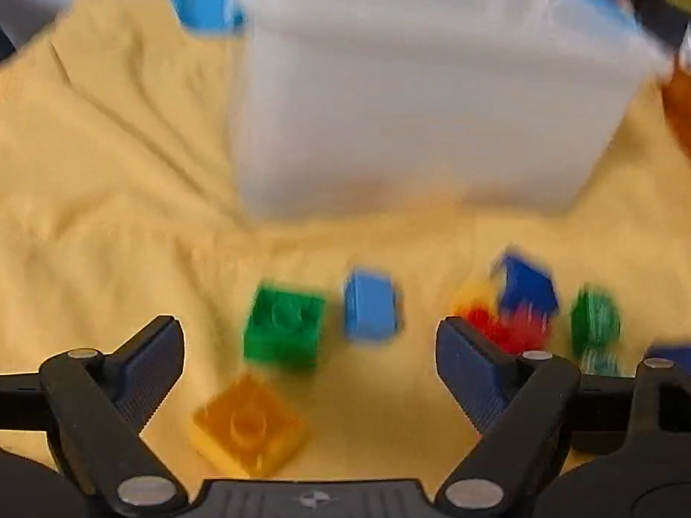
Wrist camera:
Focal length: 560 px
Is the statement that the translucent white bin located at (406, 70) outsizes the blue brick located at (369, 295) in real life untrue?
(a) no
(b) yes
(a) no
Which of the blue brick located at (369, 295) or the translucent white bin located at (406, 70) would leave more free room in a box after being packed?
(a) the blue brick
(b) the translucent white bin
(a) the blue brick
